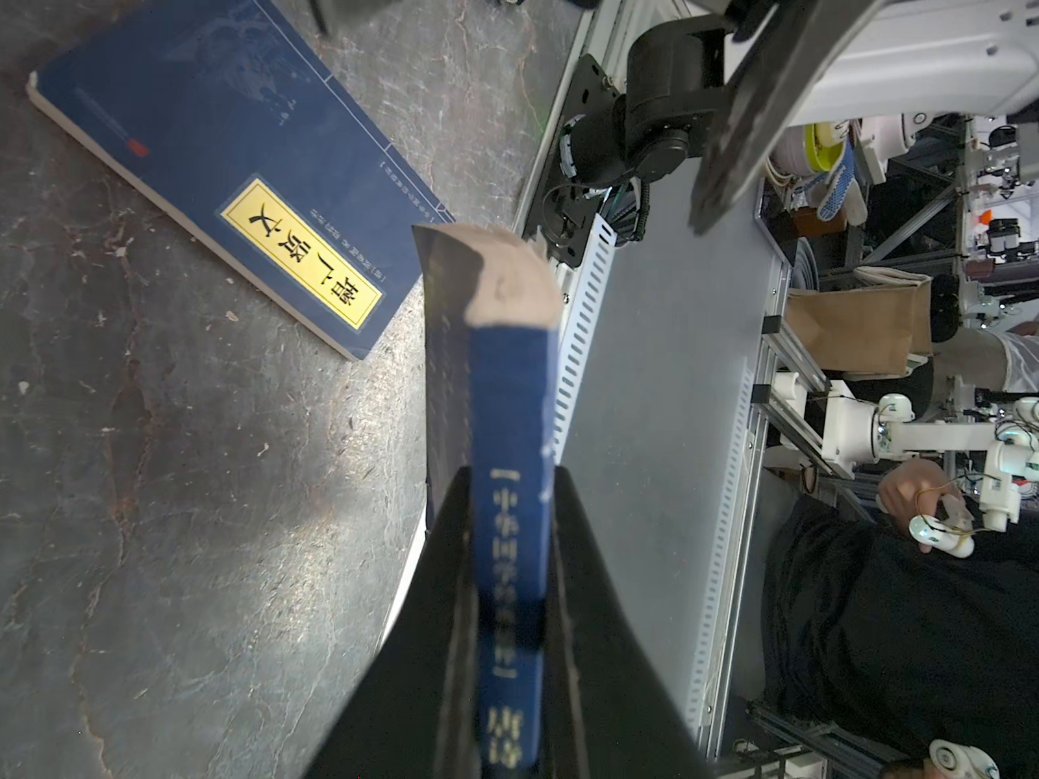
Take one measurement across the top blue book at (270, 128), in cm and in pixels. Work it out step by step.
Real size ≈ 13.2 cm
Edge pixels: (188, 228), (323, 64)
Size in pixels = √((323 - 188)² + (228 - 64)²) = 212 px
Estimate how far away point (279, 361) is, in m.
0.285
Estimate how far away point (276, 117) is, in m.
0.262
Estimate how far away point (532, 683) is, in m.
0.069
